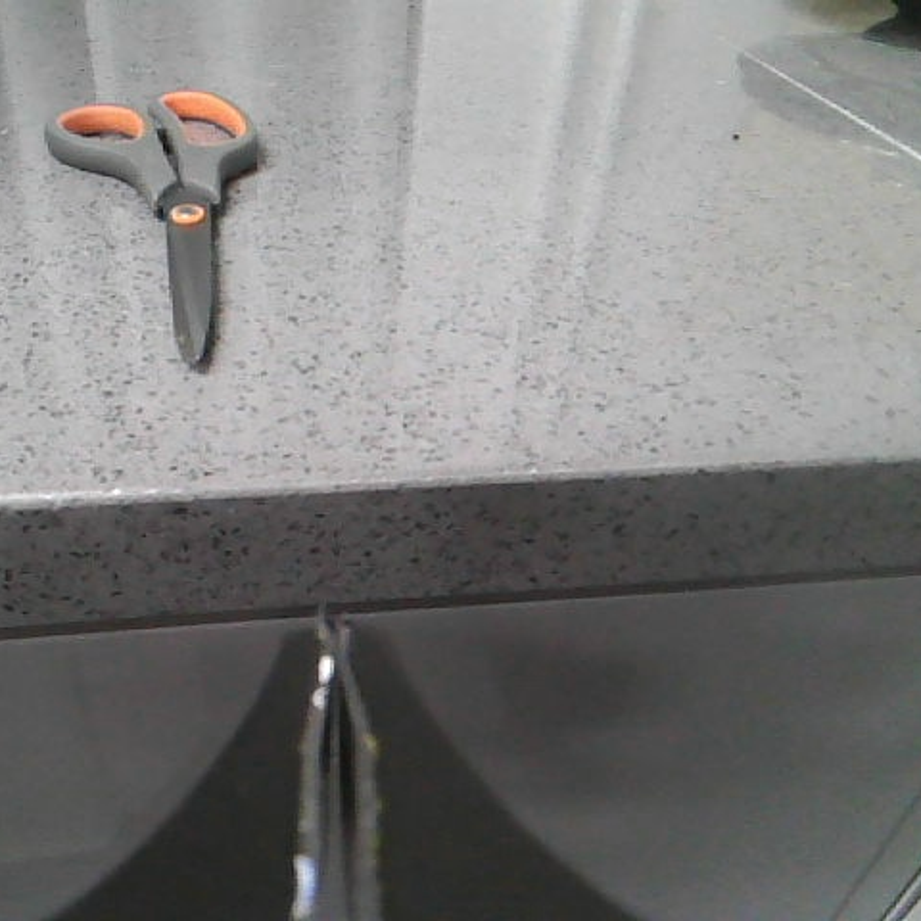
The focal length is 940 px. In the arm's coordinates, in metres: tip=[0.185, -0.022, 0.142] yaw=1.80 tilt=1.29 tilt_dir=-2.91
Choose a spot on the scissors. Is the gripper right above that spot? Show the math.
Scissors: at (119, 142)
Where the gripper would land: (348, 872)
Error right in the image ~ -0.075 m
Error up in the image ~ 0.274 m
Image right, in the arm's axes = (cos(yaw), sin(yaw)) = (cos(1.80), sin(1.80)) = (-0.227, 0.974)
Image up, in the arm's axes = (-sin(yaw), cos(yaw)) = (-0.974, -0.227)
Move = error right * image right + error up * image up = -0.075 * (-0.227, 0.974) + 0.274 * (-0.974, -0.227) = (-0.250, -0.135) m
Target = tip + move = (0.185, -0.022) + (-0.250, -0.135) = (-0.065, -0.157) m
Length of the move = sqrt((-0.250)**2 + (-0.135)**2) = 0.284 m
Lined up (within 0.02 m)? 0.284 >= 0.02, so no
